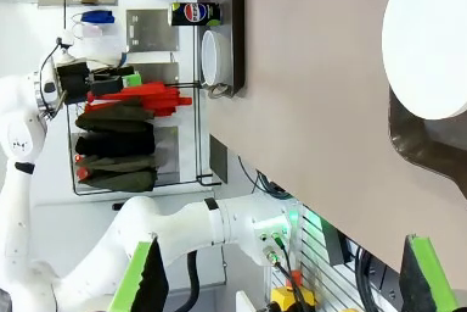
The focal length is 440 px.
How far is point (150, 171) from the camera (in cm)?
414.5
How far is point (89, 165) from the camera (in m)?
3.827
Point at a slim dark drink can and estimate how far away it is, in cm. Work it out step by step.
Pixel: (181, 15)
Edges: (168, 14), (219, 14)
Span in the image = 219 - 168 = 51 px
Actual span ~ 11.4 cm
Depth = focal length * actual span / span in the image = 440 * 11.4 / 51 = 98.4 cm
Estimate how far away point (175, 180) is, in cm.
447.1
